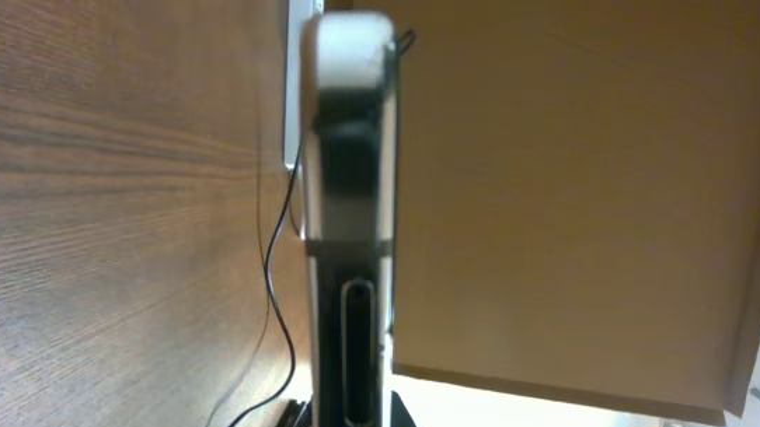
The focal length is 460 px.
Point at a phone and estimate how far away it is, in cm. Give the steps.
Pixel: (351, 58)
Edges: (307, 257), (393, 257)
Span in pixels = 393 - 307 = 86 px
Physical span ≈ 1.1 cm
Depth = focal length · physical span / span in pixels = 460 · 1.1 / 86 = 5.9 cm
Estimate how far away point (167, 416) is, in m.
0.297
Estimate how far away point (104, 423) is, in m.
0.234
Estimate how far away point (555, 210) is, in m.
0.840
